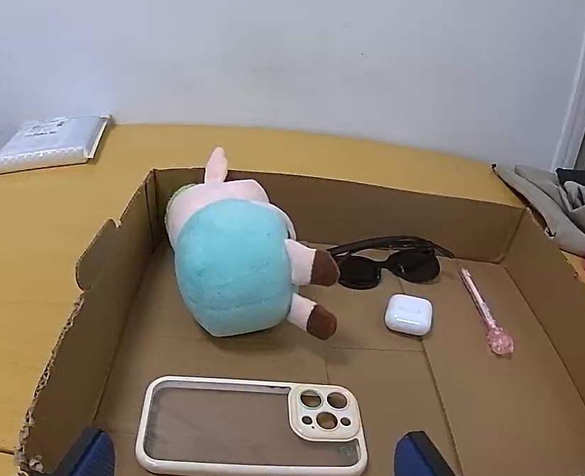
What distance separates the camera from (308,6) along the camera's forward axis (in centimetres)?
81.5

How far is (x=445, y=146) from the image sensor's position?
98.6 cm

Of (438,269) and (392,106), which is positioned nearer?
(438,269)

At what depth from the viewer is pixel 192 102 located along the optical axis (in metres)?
0.905

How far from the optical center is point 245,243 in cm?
31.6

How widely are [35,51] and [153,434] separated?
0.917 meters

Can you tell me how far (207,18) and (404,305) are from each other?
0.725 m

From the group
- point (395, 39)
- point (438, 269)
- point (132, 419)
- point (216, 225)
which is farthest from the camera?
point (395, 39)

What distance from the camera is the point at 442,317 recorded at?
0.419m

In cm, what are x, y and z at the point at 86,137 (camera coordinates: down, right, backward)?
(-20.0, -37.2, -72.5)

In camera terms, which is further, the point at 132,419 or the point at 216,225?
the point at 216,225

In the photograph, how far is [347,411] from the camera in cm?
28.5

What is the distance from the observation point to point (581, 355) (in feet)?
1.169

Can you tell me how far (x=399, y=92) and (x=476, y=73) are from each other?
0.643 ft

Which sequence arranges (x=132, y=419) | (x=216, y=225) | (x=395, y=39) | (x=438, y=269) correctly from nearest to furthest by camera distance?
(x=132, y=419) → (x=216, y=225) → (x=438, y=269) → (x=395, y=39)

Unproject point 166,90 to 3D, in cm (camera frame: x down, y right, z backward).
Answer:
(-33.0, -26.4, -88.4)

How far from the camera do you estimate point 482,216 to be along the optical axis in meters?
0.502

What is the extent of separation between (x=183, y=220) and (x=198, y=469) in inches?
8.24

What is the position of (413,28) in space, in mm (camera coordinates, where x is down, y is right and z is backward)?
(-463, 266, -844)

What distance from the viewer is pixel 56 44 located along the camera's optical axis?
79.4 centimetres

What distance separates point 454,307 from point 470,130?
678 millimetres

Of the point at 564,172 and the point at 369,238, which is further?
the point at 564,172

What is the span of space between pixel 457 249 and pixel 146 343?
38.8cm
